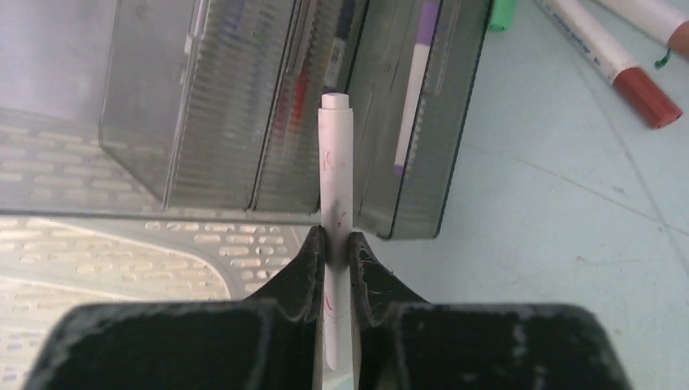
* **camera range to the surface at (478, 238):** 222 mm
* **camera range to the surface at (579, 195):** 183 mm
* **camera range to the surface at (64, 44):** 280 mm
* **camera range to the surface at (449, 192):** 239 mm
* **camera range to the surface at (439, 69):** 197 mm
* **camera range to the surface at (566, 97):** 191 mm
